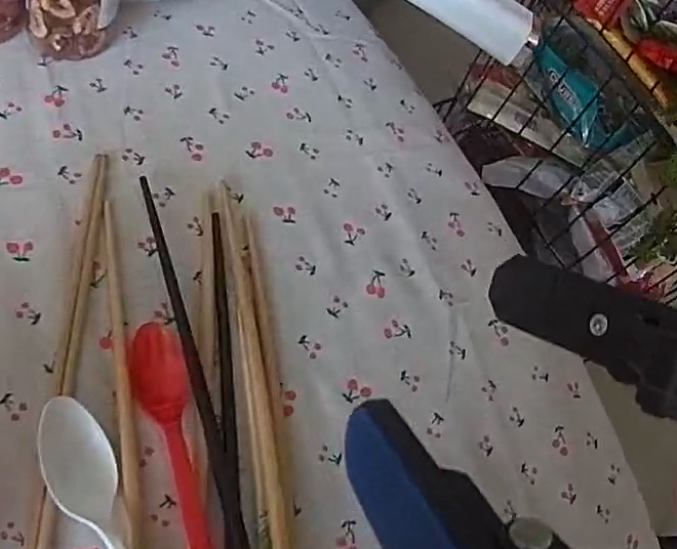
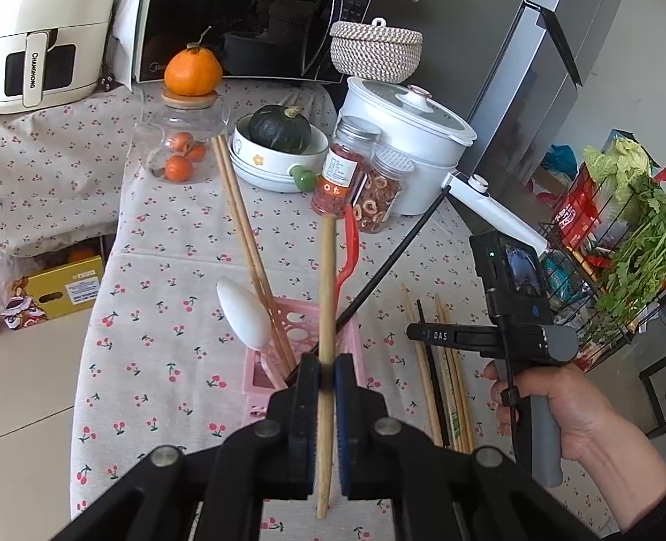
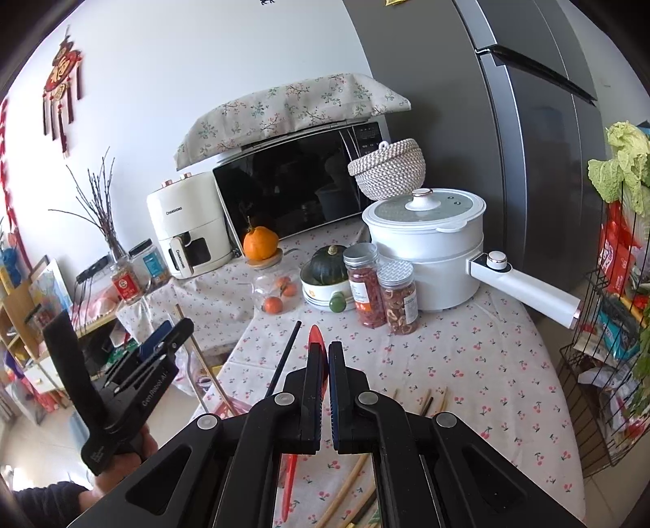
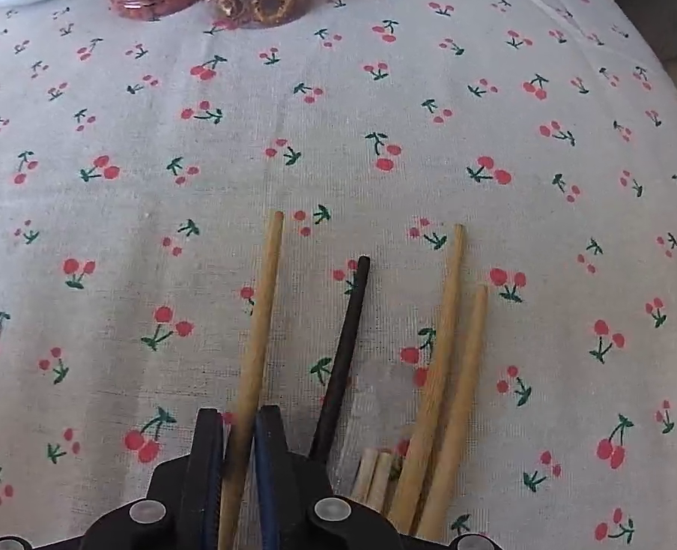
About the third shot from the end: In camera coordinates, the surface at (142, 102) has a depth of 44 centimetres.
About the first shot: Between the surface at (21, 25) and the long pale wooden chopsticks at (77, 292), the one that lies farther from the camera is the surface at (21, 25).
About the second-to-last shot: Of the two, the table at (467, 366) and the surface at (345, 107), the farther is the surface at (345, 107).
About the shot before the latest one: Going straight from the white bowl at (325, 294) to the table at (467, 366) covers 29 centimetres.
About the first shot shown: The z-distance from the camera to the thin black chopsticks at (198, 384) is 28 centimetres.
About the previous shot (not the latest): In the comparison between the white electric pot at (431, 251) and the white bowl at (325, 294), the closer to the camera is the white electric pot.
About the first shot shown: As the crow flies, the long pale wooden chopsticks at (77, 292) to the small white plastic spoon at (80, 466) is 8 centimetres.
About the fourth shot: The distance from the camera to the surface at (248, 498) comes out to 12 centimetres.
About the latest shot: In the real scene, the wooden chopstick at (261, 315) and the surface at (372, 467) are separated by 6 centimetres, point to point.
